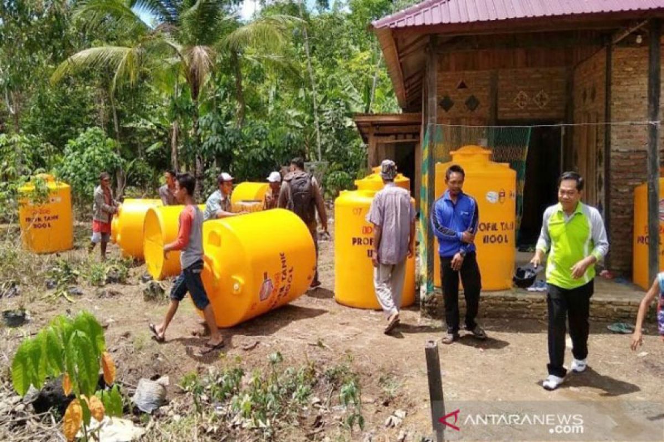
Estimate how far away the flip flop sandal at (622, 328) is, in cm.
605.1
